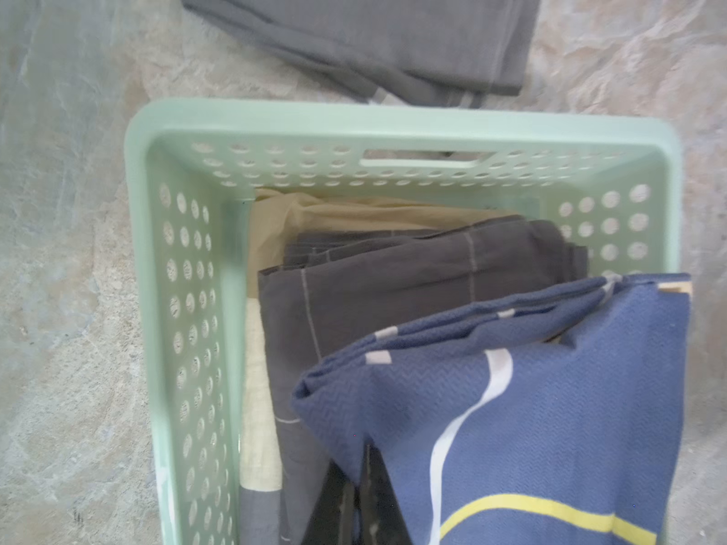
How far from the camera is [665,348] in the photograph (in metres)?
0.11

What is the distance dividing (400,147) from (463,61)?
9.1cm

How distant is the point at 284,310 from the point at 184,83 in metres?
0.15

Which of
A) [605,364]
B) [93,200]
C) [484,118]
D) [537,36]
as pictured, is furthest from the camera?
[537,36]

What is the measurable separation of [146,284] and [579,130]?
0.20 metres

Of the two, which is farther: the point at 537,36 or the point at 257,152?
the point at 537,36

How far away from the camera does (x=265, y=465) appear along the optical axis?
0.20 m

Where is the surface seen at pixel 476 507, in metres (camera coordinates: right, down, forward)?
(0.044, 0.085, 0.116)

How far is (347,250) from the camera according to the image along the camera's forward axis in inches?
5.99

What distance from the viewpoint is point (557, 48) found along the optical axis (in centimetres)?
22.7

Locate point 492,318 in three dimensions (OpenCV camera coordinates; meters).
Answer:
(0.043, 0.015, 0.102)

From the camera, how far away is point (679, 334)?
0.372 ft

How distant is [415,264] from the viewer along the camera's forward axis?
153 mm

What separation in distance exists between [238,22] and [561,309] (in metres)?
0.21

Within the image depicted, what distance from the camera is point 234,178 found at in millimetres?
162

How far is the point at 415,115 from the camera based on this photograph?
129 mm

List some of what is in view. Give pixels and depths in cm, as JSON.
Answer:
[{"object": "cream cloth", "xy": [337, 208], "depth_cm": 17.7}]

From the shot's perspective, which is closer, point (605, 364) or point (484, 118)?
point (605, 364)
